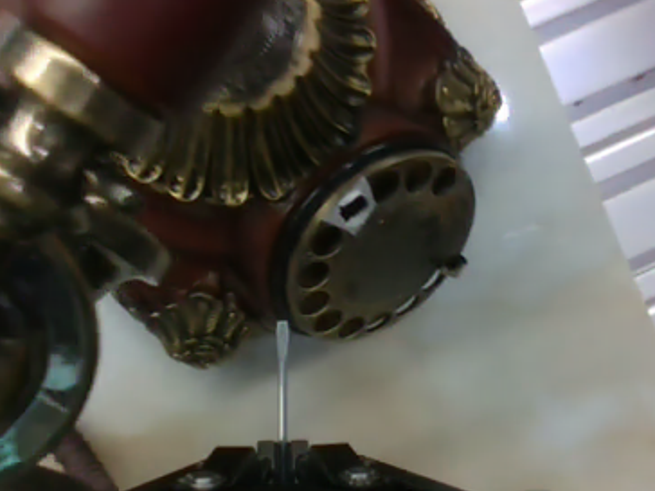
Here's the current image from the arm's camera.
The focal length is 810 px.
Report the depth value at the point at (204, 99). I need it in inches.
In this image, the depth of the point at (204, 99) is roughly 5.0 in.
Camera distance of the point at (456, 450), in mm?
The z-distance from the camera to the point at (456, 450) is 392 mm.
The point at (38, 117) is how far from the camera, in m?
The estimated depth of the point at (38, 117) from the camera is 0.117 m.
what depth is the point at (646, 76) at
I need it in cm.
The camera is separated from the point at (646, 76) by 39.7 cm.
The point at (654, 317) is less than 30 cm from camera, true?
No
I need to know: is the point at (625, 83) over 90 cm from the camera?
No
